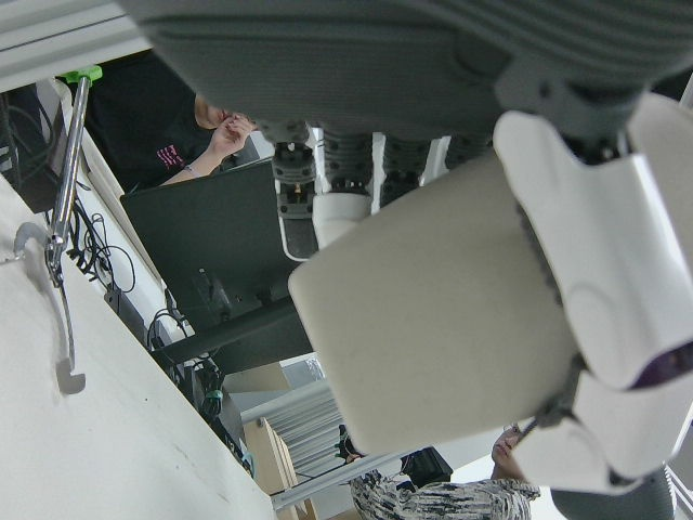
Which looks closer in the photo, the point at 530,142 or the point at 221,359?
the point at 530,142

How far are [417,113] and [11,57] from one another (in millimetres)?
434

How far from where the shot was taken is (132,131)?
1.404 meters

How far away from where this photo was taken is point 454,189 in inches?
4.34

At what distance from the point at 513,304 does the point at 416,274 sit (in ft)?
0.070

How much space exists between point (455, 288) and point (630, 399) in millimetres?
38

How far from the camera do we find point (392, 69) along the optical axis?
81mm

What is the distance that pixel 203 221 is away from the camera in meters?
0.846

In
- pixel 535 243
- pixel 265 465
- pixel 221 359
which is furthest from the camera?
pixel 265 465

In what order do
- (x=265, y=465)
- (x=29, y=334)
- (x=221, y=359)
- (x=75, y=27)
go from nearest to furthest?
1. (x=75, y=27)
2. (x=29, y=334)
3. (x=221, y=359)
4. (x=265, y=465)

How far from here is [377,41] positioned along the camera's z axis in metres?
0.075

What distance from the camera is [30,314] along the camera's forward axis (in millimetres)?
444

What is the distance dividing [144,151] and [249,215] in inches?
29.14

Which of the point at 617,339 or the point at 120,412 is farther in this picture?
the point at 120,412

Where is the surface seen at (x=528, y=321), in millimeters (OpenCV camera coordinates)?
(38, 13, 105)

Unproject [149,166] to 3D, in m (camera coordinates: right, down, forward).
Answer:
(-0.571, -0.264, 1.440)

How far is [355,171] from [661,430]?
0.095m

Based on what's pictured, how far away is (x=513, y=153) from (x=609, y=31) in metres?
0.024

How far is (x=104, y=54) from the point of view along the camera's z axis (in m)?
0.418

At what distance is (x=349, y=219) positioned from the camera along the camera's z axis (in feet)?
0.482

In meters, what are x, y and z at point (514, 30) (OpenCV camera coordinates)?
(0.021, -0.029, 0.064)

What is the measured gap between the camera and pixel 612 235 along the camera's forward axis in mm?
75

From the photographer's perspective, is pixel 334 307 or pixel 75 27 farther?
pixel 75 27
